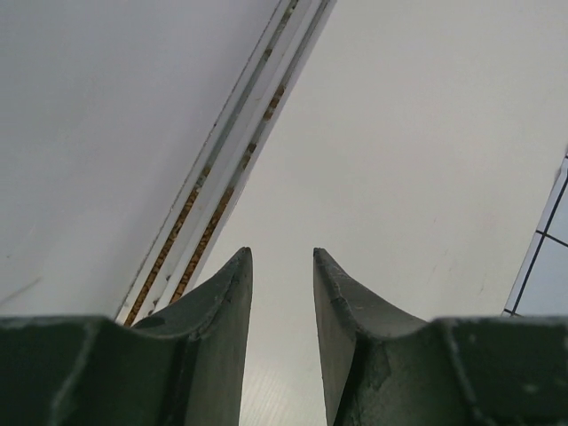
For this image, determine the depth of the metal rail at (239,159). Use cm.
The metal rail at (239,159) is at a depth of 35.9 cm.
Please report the distance between the lens and the spot at (93,19). Use cm.
The depth of the spot at (93,19) is 16.9 cm.
Which lies at a shorter distance from the camera: the spot at (245,74) or the spot at (422,273)?
Between the spot at (422,273) and the spot at (245,74), the nearer to the camera turns out to be the spot at (422,273).
Estimate depth: the spot at (516,307). Use cm.
The spot at (516,307) is at a depth of 32.0 cm.
What is the depth value of the spot at (294,344)? Use cm.
From the viewpoint of this photo, the spot at (294,344) is 31.8 cm away.
The spot at (461,36) is how far from the camera? Use cm.
Relative to the camera, the spot at (461,36) sits at a depth of 35.0 cm.
Taking depth into account, what's the distance between the spot at (422,273) and the metal rail at (239,159)? Use cm.
The vector from the spot at (422,273) to the metal rail at (239,159) has a length of 21.4 cm.
Tell me how far into the scene the spot at (358,54) sits, measured from the camera. Use cm.
The camera is separated from the spot at (358,54) by 34.8 cm.
